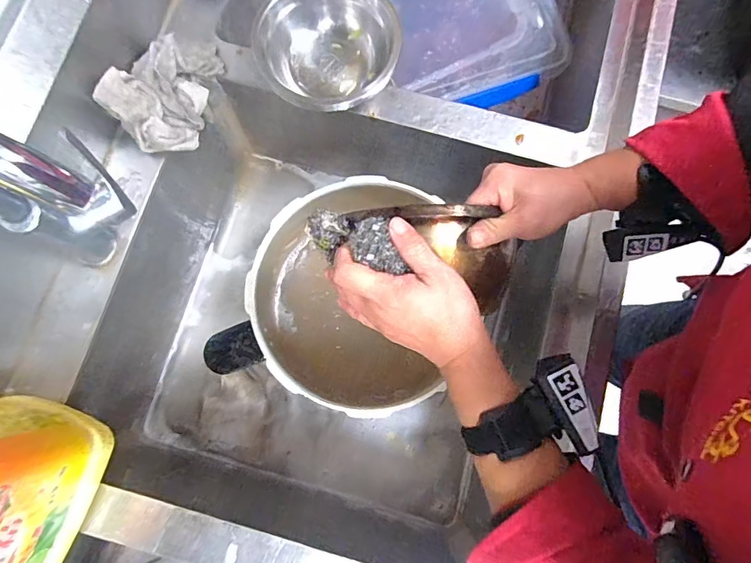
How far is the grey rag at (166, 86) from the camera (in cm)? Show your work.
Edges: (92, 93), (209, 93)
Actual span ~ 14.3 cm
Apparent span = 209 - 92 = 117 px
Focal length ~ 440 px
Depth = focal length * actual span / apparent span = 440 * 14.3 / 117 = 53.8 cm
